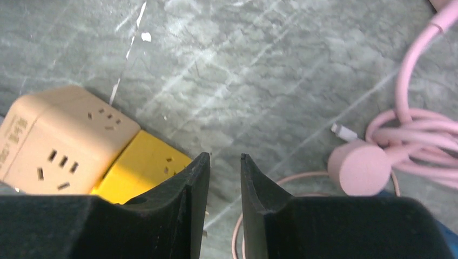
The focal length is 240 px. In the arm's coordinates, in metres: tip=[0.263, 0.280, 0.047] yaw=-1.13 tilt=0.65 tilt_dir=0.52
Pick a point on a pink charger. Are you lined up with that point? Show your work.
Pink charger: at (361, 163)
Going straight down, the gripper lands at: (228, 141)
Error right in the image ~ 0.086 m
Error up in the image ~ -0.003 m
Image right, in the arm's axes = (cos(yaw), sin(yaw)) = (cos(-1.13), sin(-1.13)) = (0.427, -0.904)
Image up, in the arm's axes = (-sin(yaw), cos(yaw)) = (0.904, 0.427)
Move = error right * image right + error up * image up = 0.086 * (0.427, -0.904) + (-0.003) * (0.904, 0.427) = (0.034, -0.079) m
Goal = tip + move = (0.263, 0.280) + (0.034, -0.079) = (0.297, 0.201) m
Length of the move = sqrt(0.034**2 + (-0.079)**2) = 0.086 m
Lined up (within 0.02 m)? 0.086 >= 0.02, so no
